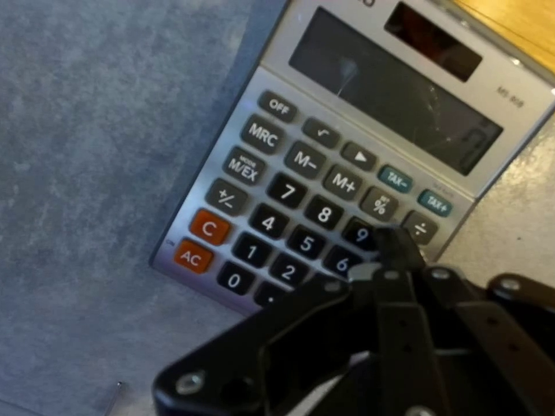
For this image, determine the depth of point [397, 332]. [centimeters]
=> 9.1 centimeters, roughly.
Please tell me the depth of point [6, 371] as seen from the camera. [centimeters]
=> The depth is 20.1 centimeters.
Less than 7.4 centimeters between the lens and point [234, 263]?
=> no
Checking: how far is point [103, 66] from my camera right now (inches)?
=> Depth: 6.9 inches.
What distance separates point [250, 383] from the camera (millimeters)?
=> 87 millimeters or so.
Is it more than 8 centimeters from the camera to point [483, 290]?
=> yes
